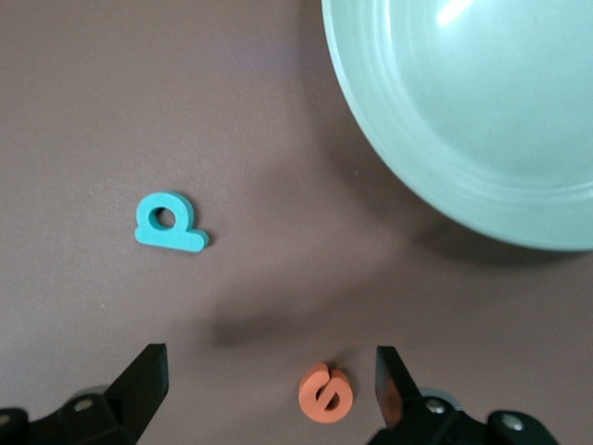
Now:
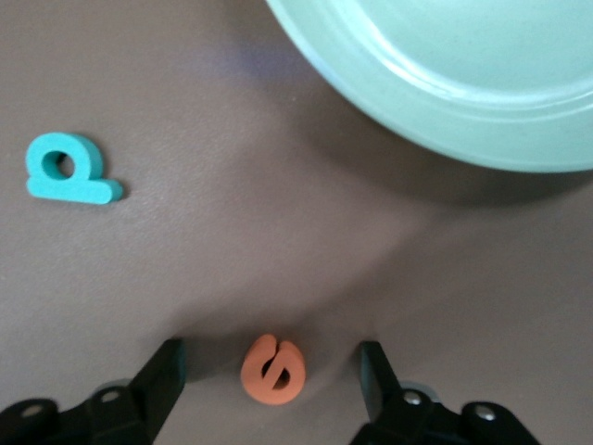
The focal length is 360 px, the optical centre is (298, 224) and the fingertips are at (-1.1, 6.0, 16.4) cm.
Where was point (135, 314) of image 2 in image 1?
[212, 342]
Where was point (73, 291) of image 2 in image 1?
[165, 321]
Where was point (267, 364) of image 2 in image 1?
[321, 389]
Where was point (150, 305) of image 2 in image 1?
[224, 335]
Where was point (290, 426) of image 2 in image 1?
[336, 442]
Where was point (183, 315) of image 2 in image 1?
[250, 345]
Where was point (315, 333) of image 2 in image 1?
[360, 363]
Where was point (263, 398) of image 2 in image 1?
[317, 417]
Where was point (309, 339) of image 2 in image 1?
[355, 369]
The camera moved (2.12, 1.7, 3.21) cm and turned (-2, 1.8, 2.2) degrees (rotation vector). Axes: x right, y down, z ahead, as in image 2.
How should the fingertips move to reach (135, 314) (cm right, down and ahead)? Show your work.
Same point in image 1: (212, 342)
Lens distortion: small
With the camera's turn undone = (212, 342) rotated by (2, -1.8, -2.2) degrees = (205, 333)
Shift in x = 205 - 135 = 70 px
Pixels from centre = 205 - 298 = -93 px
Depth = (focal length · move right - pixels from centre · move ahead) / shift = (360 · 2.12 - (-93) · 3.21) / 70 = (763.2 - (-298.53)) / 70 = 1061.73 / 70 = 15.2 cm
Right of the camera = (x - centre x) · depth / focal length = (135 - 298) · 15.2 / 360 = -6.9 cm
Down from the camera = (y - centre y) · depth / focal length = (314 - 224) · 15.2 / 360 = 3.8 cm
From the fingertips = (right, down, depth) - fingertips = (-6.9, 3.8, 15.2) - (-1.1, 6.0, 16.4) = (-5.8, -2.2, -1.2) cm
Would closing now pinch that exact spot? no
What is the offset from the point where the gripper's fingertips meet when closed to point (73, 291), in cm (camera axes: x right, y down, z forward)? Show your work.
Same point in image 1: (165, 321)
Lens distortion: small
With the camera's turn undone = (165, 321) rotated by (2, -1.8, -2.2) degrees = (157, 314)
Shift in x = 157 - 73 = 84 px
Pixels from centre = 157 - 298 = -141 px
Depth = (focal length · move right - pixels from centre · move ahead) / shift = (360 · 2.12 - (-141) · 3.21) / 84 = (763.2 - (-452.61)) / 84 = 1215.81 / 84 = 14.5 cm
Right of the camera ≈ -9.2 cm
Down from the camera ≈ 2.8 cm
From the fingertips = (right, down, depth) - fingertips = (-9.2, 2.8, 14.5) - (-1.1, 6.0, 16.4) = (-8.1, -3.2, -1.9) cm
Would closing now pinch that exact spot? no
